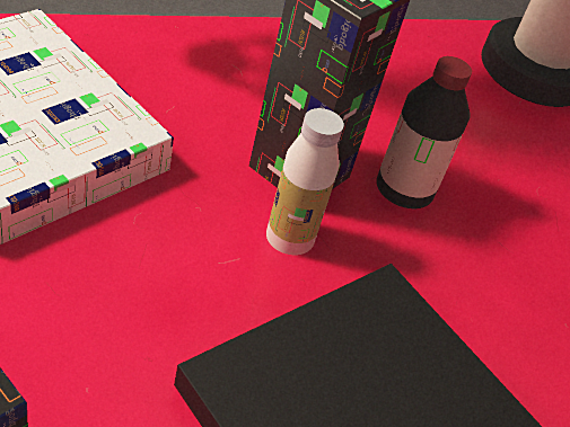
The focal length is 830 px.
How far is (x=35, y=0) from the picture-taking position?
95.21 inches

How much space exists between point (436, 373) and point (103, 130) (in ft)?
1.103

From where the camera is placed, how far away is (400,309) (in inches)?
25.40

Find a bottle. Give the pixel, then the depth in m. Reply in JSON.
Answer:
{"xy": [306, 184], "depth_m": 0.641}

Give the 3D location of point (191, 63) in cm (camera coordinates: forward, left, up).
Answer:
(85.5, 9.6, 15.4)

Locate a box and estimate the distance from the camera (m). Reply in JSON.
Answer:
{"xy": [11, 124], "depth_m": 0.686}

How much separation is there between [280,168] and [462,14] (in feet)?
7.507

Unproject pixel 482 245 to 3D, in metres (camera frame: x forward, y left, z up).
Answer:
(0.752, -0.179, -0.029)

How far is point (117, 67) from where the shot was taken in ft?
2.718

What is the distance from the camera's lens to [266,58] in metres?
0.888

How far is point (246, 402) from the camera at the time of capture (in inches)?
22.17

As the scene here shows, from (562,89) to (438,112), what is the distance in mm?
281

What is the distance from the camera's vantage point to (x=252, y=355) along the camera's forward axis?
59.0cm

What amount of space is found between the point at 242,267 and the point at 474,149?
0.998 ft

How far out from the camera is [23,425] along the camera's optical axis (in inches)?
14.86

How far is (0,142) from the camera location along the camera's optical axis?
66.9 centimetres
